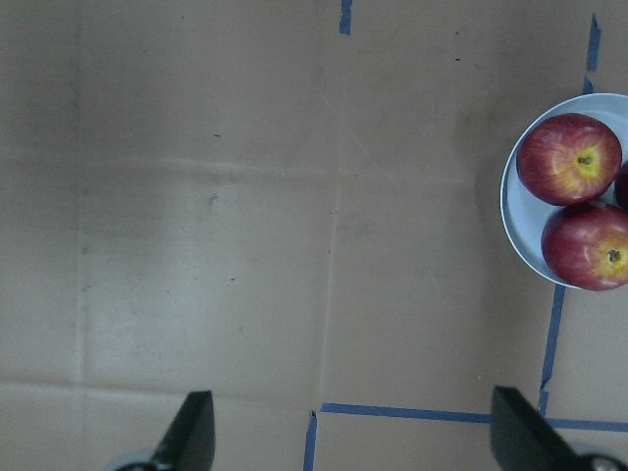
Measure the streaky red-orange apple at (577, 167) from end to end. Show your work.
Real size ≈ 7.6 cm
Edges: (536, 126), (602, 192)
Size in pixels = √((602 − 536)² + (192 − 126)²) = 93 px
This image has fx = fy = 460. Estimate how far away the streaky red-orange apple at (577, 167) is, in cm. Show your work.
Depth = focal length × real size / size in pixels = 460 × 7.6 / 93 = 37.6 cm
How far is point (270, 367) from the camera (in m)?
0.46
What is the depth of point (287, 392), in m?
0.47
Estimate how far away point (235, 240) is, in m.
0.45
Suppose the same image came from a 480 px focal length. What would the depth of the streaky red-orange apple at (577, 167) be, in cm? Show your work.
Depth = focal length × real size / size in pixels = 480 × 7.6 / 93 = 39.2 cm
